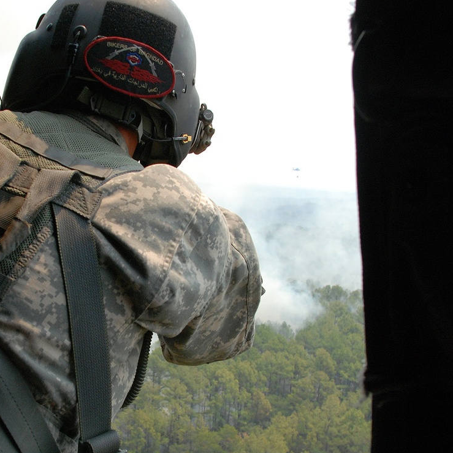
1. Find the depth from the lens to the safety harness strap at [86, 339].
97.1 centimetres
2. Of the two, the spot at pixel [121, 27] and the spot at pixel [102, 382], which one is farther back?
The spot at pixel [121, 27]
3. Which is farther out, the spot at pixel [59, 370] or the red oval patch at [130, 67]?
The red oval patch at [130, 67]
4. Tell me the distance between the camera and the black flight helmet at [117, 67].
118.9 centimetres
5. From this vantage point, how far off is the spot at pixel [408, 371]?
71.7 centimetres
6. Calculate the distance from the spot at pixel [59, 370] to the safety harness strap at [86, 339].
4.9 centimetres
